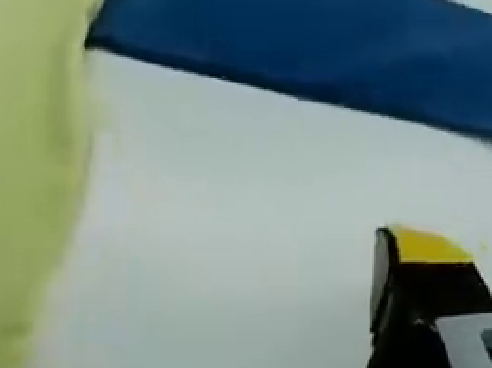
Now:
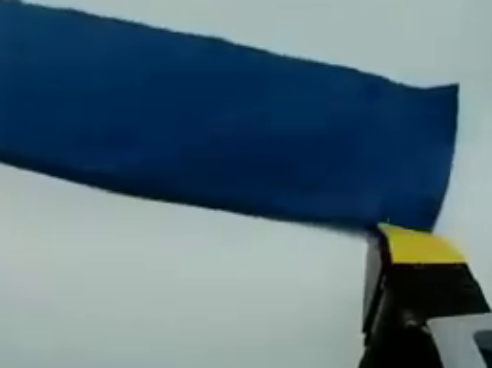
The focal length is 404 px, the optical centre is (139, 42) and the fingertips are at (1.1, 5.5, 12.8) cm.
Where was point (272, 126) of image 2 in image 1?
[436, 53]
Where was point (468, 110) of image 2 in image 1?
out of view
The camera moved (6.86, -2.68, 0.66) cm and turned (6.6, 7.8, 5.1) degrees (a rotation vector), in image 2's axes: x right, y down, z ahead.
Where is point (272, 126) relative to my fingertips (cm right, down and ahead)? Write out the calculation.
Same point in image 1: (436, 53)
Lens distortion: too large to triangulate
Estimated depth ≈ 18.1 cm
Right of the camera ≈ 6.3 cm
Down from the camera ≈ 4.0 cm
Offset = (right, down, depth) - fingertips = (6.3, 4.0, 18.1) - (1.1, 5.5, 12.8) = (5.2, -1.5, 5.3) cm
Between the fingers? no
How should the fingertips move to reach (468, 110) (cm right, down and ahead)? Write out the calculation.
Same point in image 1: out of view, so can't triangulate
Estimated depth ≈ 15.3 cm
Right of the camera ≈ 16.8 cm
Down from the camera ≈ 3.5 cm
Offset = (right, down, depth) - fingertips = (16.8, 3.5, 15.3) - (1.1, 5.5, 12.8) = (15.7, -2.0, 2.5) cm
Between the fingers? no
